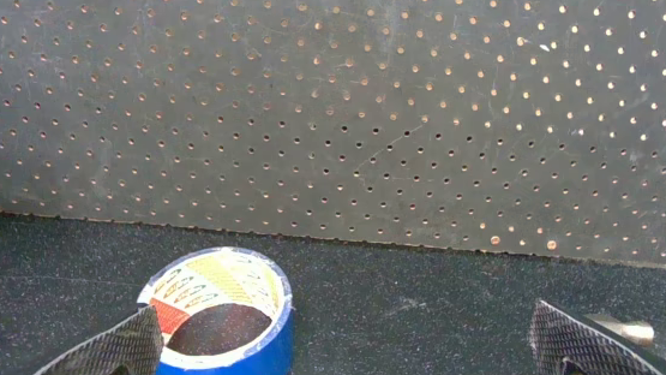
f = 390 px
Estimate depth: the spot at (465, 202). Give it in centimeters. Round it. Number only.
34
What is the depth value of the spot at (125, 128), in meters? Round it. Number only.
0.33
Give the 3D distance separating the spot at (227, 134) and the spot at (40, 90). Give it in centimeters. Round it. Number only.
16
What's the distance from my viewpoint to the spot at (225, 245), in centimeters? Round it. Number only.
35
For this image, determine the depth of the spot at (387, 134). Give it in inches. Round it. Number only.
13
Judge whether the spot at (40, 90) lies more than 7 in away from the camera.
yep
